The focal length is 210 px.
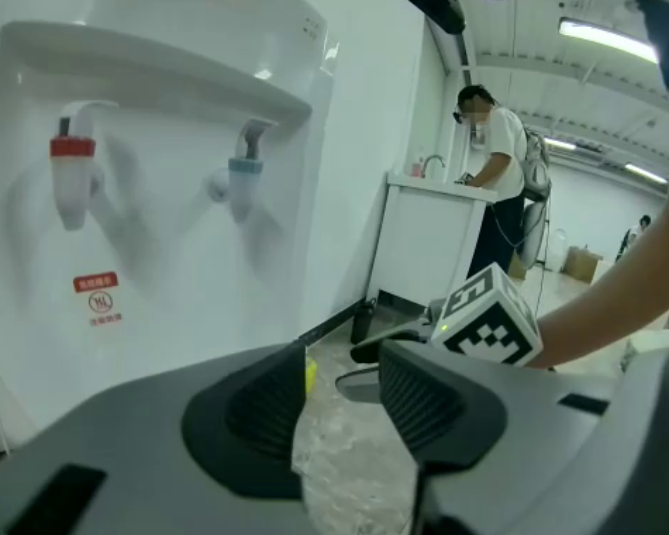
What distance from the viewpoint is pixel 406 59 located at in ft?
2.498

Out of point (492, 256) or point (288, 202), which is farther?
point (492, 256)

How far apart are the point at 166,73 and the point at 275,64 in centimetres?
8.3

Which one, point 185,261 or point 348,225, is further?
point 348,225

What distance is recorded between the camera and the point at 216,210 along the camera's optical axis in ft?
0.578

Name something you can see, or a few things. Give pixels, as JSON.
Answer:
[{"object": "red tap", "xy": [73, 148]}]

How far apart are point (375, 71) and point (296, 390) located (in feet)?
3.249

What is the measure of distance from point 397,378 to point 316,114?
217mm

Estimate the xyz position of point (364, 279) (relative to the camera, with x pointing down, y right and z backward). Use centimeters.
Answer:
(6.7, 15.9, -115.3)

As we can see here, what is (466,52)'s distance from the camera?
1.500m

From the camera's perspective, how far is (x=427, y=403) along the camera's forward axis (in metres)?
0.069

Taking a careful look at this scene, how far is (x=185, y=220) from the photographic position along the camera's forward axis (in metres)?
0.157

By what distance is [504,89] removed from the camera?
6.454 ft

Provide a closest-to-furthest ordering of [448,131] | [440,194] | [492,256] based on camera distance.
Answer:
[440,194]
[492,256]
[448,131]

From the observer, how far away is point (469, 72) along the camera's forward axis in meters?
1.853

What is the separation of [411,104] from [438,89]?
1.515m

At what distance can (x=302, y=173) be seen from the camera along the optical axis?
0.200m

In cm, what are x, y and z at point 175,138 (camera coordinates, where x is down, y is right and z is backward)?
(-9.5, -12.5, -12.4)
